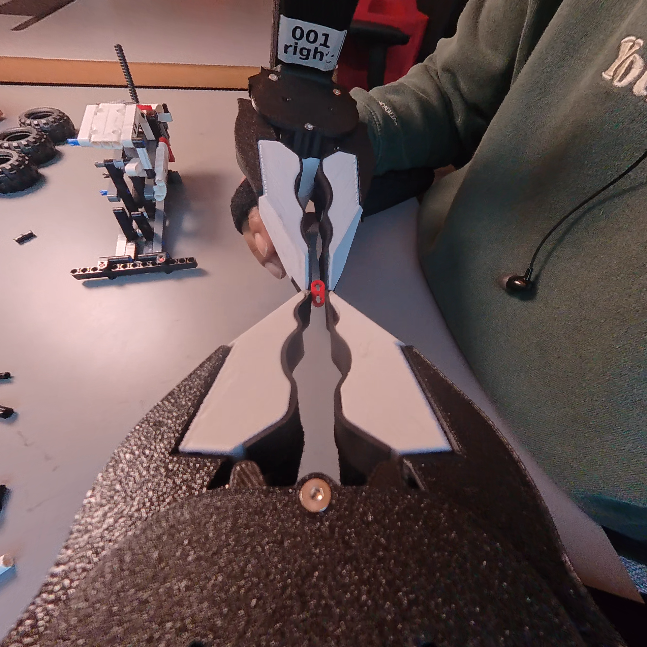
> depth check: point (492, 129) beyond point (262, 211)? Reply YES or NO.
YES
> depth check: point (303, 179) beyond point (446, 217)? Reply YES or NO.
NO
> depth check: point (542, 164) beyond point (222, 452)? Reply YES or NO.
YES
> What's the range from the camera to point (360, 379)?
83 mm
> Find the distance between point (360, 379) and point (446, 217).
234 mm
